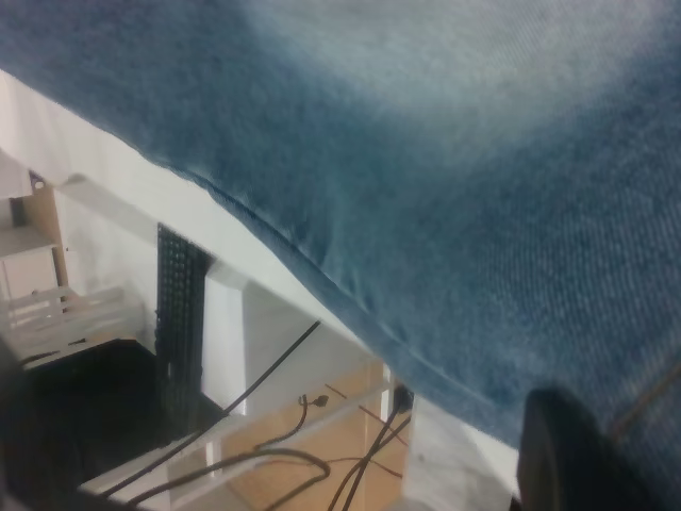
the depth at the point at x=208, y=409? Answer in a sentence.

The point at x=208, y=409 lies at roughly 1.278 m from the camera.

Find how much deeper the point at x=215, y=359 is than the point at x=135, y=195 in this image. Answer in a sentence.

The camera's distance to the point at x=215, y=359 is greater than its distance to the point at x=135, y=195 by 0.811 m.

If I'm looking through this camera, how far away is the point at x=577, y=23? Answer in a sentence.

The point at x=577, y=23 is at a depth of 0.168 m.

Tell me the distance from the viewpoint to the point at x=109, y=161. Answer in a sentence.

The distance between the lens and the point at x=109, y=161 is 0.424 m.

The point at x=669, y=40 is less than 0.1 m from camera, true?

No

